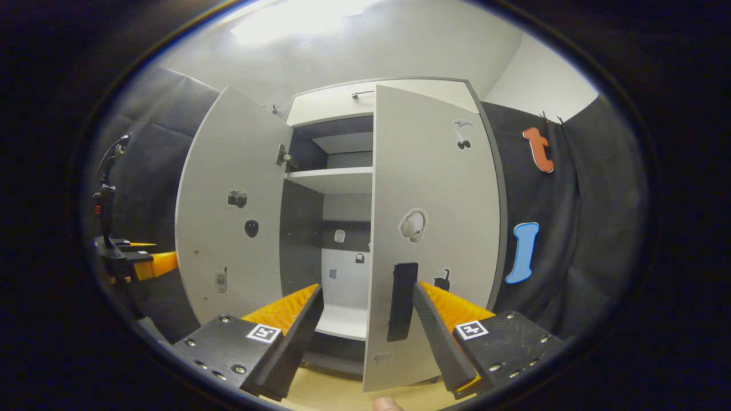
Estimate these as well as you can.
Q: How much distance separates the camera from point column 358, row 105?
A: 35 cm
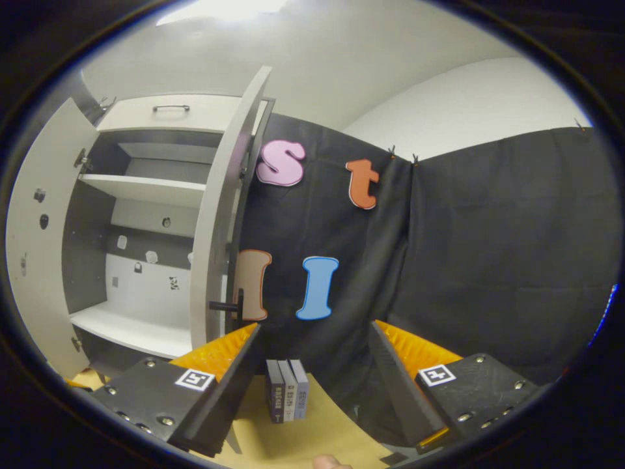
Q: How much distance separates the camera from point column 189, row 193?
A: 40 cm
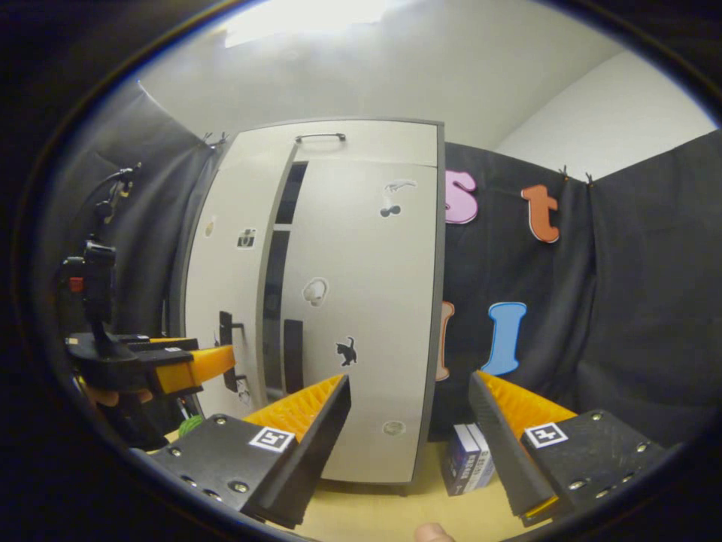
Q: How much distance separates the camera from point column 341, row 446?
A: 36 cm
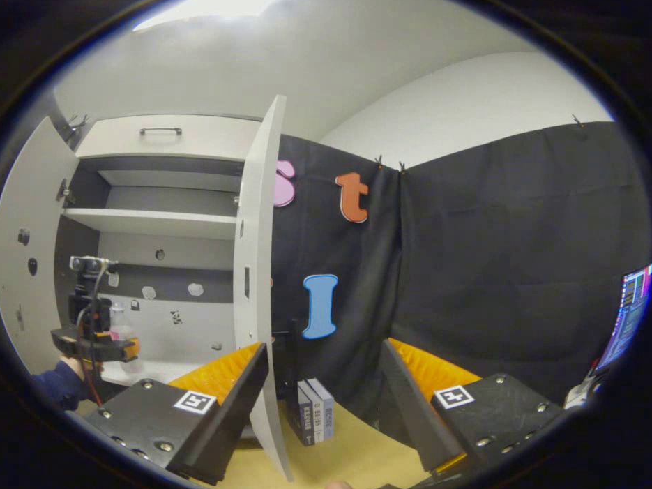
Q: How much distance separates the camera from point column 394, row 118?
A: 113 cm
